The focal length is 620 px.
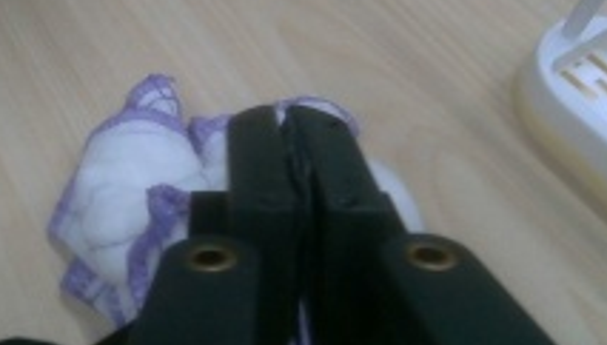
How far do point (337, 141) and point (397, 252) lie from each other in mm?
27

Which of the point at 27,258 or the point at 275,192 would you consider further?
the point at 27,258

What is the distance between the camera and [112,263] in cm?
18.6

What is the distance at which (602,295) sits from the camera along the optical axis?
0.236 metres

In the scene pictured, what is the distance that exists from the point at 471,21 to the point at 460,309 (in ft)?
0.839

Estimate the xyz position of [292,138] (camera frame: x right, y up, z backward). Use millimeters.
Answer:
(-2, 6, -102)

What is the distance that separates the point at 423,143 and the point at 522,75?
5.2cm

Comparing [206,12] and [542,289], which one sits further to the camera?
[206,12]

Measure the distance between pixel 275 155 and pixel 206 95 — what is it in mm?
168

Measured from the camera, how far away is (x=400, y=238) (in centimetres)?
7.6

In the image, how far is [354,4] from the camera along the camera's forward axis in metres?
0.292

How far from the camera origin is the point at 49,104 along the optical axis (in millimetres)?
237

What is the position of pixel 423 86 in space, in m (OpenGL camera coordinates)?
(0.050, 0.037, -0.272)

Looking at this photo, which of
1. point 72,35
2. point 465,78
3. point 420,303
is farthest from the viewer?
point 465,78

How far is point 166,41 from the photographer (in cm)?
26.3

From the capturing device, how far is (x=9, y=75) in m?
0.241

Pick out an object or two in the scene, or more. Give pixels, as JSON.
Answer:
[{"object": "cloth", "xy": [135, 186]}]

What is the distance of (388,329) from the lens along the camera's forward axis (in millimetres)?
69
